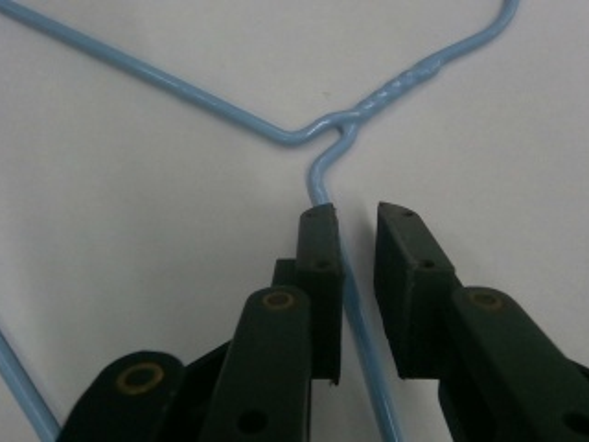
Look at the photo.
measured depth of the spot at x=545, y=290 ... 0.112 metres
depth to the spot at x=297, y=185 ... 0.122 metres
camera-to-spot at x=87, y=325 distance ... 0.118 metres
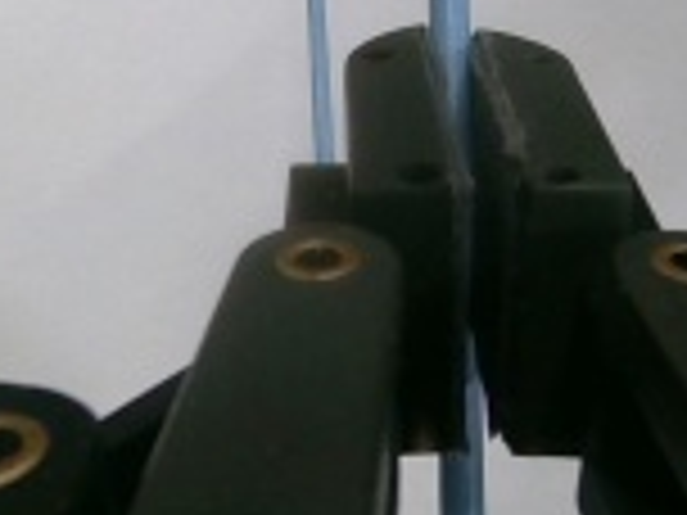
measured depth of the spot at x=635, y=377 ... 0.073 metres
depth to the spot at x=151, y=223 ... 0.350 metres
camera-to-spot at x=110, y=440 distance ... 0.070 metres
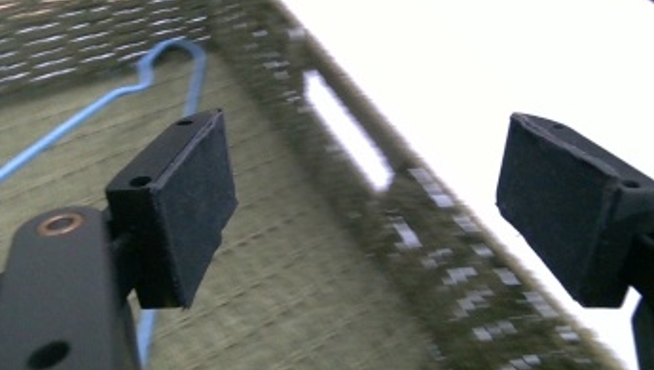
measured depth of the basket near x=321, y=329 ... 0.239 metres
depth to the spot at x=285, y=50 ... 0.253 metres
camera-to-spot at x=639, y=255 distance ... 0.076 metres
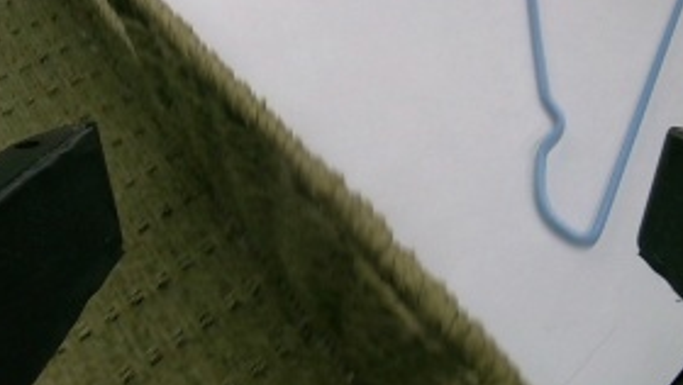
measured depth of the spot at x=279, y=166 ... 0.115 metres
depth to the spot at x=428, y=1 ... 0.332 metres
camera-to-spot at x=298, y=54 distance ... 0.297 metres
